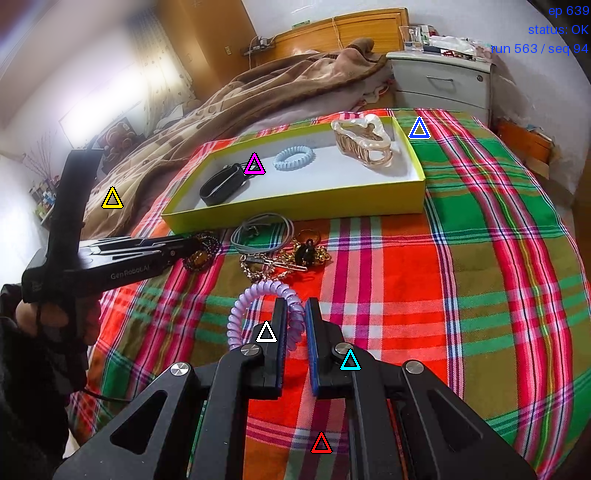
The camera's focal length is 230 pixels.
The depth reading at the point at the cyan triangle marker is 2.7 in.
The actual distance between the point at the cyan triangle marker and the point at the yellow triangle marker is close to 36.5 in.
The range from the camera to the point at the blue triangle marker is 10.2 in.
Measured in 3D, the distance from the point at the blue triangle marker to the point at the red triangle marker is 14.5 in.
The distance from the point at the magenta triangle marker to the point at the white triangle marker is 10.6 in.
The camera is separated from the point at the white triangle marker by 3.5 in.
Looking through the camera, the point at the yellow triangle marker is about 24.9 in away.
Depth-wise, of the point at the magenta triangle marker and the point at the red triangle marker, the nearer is the point at the red triangle marker.
